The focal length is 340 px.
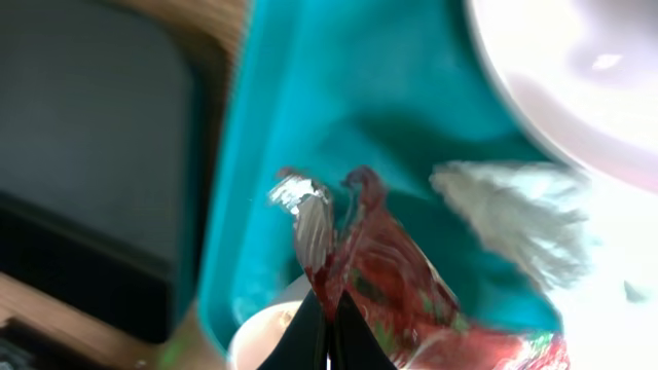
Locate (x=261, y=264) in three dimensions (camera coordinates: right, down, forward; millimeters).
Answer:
(-41, 47, 200)

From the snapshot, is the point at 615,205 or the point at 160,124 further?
the point at 160,124

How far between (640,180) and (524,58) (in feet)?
0.186

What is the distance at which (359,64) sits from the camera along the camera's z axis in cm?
14.1

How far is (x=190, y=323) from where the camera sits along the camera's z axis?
0.246 meters

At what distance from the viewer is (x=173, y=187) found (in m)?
0.197

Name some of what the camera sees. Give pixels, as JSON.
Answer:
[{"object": "red wrapper", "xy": [386, 272]}]

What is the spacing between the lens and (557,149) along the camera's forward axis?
0.374 feet

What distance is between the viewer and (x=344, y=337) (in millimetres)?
65

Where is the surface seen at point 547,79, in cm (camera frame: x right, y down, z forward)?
(7.6, -3.7, 11.6)

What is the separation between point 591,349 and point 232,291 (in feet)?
0.635

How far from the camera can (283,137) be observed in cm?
16.4

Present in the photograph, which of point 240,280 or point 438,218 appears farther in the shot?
point 240,280

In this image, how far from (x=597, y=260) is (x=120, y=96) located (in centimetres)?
24.6

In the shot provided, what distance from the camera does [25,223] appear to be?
24.8 cm

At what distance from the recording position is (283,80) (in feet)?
0.502

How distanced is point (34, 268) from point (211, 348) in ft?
0.434

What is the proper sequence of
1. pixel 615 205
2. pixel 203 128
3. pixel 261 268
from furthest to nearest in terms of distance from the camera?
pixel 261 268 > pixel 203 128 > pixel 615 205
